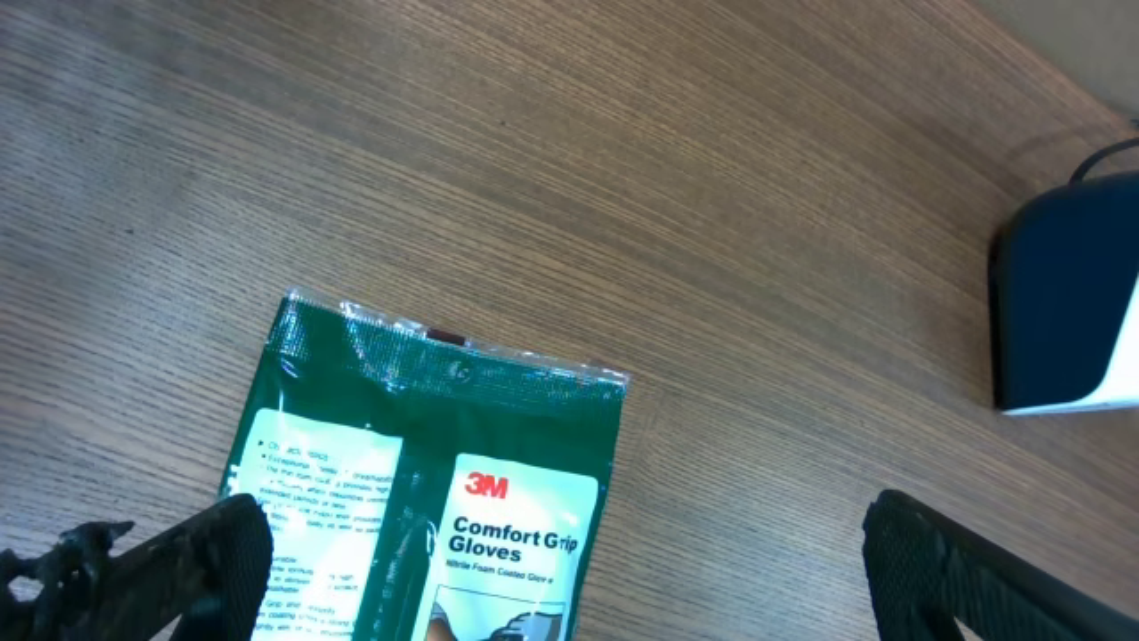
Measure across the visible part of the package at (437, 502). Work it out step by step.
Physical size ≈ 13.7 cm
Edges: (231, 454), (593, 540)
Size in pixels = √((593 − 231)² + (540 − 454)²) = 372 px
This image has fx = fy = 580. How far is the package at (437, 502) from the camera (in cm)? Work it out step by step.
Distance from the camera = focal length × physical size ÷ size in pixels = 580 × 13.7 ÷ 372 = 21.4 cm
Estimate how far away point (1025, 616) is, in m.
0.06
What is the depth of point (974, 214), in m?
0.33
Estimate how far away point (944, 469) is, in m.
0.30
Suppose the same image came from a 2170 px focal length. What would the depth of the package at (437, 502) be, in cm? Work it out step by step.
Distance from the camera = focal length × physical size ÷ size in pixels = 2170 × 13.7 ÷ 372 = 79.9 cm
